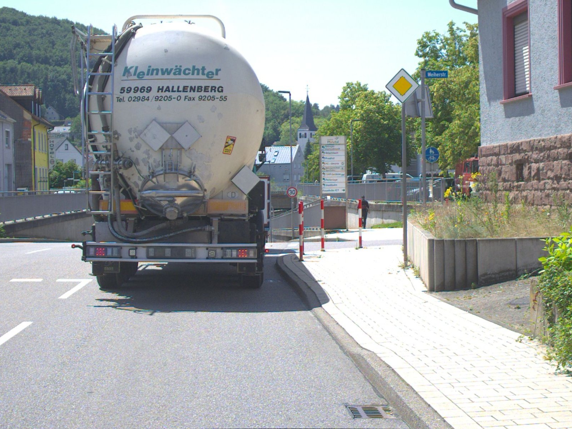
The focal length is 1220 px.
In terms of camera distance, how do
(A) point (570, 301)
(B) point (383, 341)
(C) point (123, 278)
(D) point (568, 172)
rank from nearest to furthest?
(A) point (570, 301)
(B) point (383, 341)
(C) point (123, 278)
(D) point (568, 172)

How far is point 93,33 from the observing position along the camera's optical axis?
16.1m

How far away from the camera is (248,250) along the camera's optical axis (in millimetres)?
15869

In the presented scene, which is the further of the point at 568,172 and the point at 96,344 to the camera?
the point at 568,172

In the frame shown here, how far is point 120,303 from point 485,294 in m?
4.88

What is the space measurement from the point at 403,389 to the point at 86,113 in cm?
876

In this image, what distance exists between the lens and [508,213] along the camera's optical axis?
19.4 metres

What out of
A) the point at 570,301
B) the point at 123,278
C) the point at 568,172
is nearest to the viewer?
the point at 570,301

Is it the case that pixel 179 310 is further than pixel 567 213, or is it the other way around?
pixel 567 213

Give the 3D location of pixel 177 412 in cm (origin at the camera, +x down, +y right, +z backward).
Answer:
(135, -74, -842)

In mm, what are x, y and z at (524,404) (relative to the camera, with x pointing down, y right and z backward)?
(1208, 1523, -7826)

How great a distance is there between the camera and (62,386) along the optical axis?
9.54 meters

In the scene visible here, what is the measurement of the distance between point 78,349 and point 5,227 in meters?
34.3

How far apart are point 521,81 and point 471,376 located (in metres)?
14.3

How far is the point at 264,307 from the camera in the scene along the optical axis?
631 inches

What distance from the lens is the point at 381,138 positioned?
79150mm

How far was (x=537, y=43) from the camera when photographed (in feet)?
71.6

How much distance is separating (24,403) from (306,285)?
989 cm

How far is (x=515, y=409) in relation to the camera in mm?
7782

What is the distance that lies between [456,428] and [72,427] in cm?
252

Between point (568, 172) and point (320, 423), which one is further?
point (568, 172)

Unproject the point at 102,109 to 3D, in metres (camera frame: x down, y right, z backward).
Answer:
(-1.37, -2.42, -16.16)

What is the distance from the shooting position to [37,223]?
5307 cm
